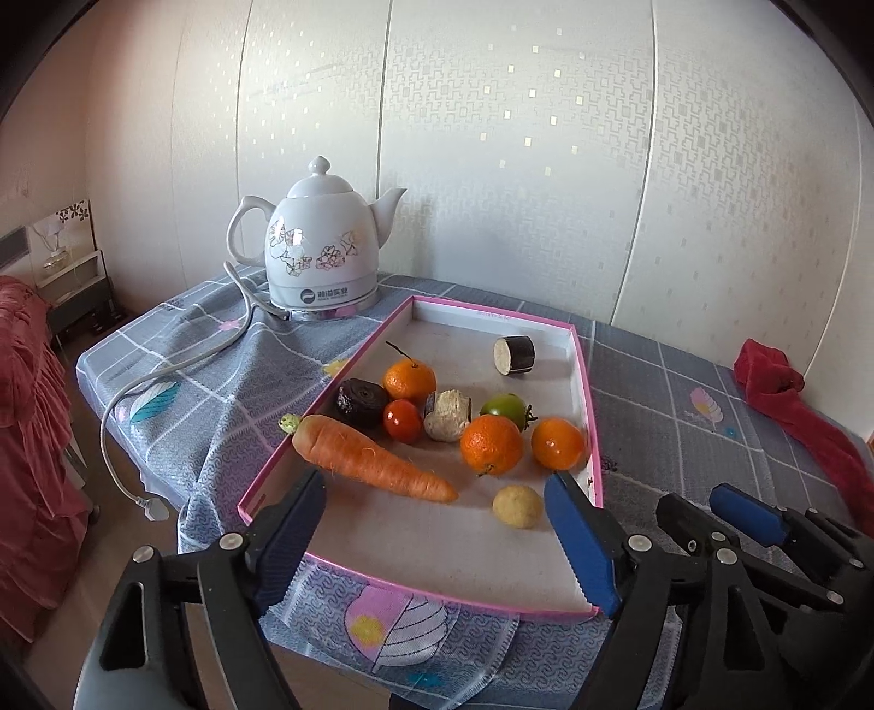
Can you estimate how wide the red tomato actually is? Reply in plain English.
The physical width of the red tomato comes out to 0.03 metres.
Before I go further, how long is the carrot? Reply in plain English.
The overall length of the carrot works out to 0.10 metres.
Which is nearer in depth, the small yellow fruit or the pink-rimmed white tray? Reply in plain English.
In the comparison between the small yellow fruit and the pink-rimmed white tray, the closer to the camera is the small yellow fruit.
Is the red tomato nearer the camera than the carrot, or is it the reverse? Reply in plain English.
Of the red tomato and the carrot, the lower depth value goes to the carrot.
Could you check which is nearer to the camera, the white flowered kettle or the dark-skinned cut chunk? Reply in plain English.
Looking at the white flowered kettle and the dark-skinned cut chunk, what sits nearer the lens is the dark-skinned cut chunk.
